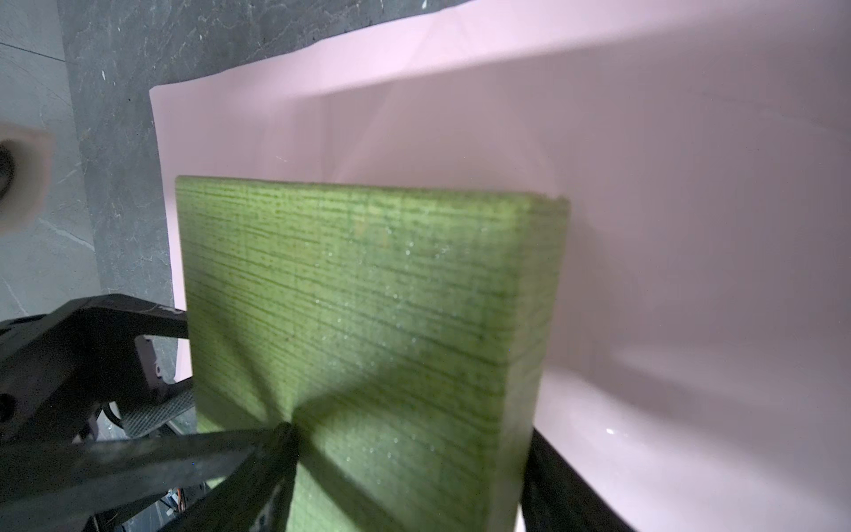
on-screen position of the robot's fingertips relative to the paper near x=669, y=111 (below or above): below
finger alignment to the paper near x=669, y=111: 3 inches to the right; 3 inches up
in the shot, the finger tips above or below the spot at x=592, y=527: above
